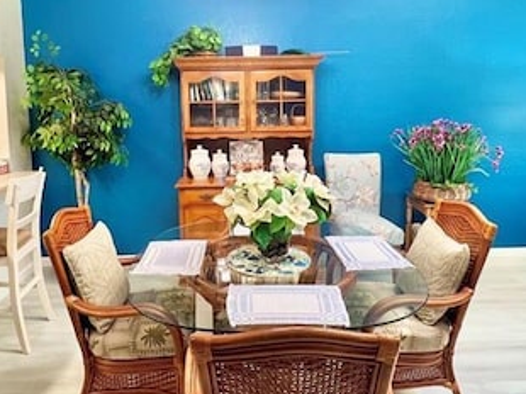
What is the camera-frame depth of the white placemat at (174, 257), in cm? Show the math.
Edges: (140, 258), (205, 257)
Physical size across the view: about 29.3 cm
Size in the image = sqrt((205 - 140)^2 + (258 - 257)^2) = 65 px
Focal length: about 490 px
Depth = focal length * physical size / size in the image = 490 * 29.3 / 65 = 220.9 cm
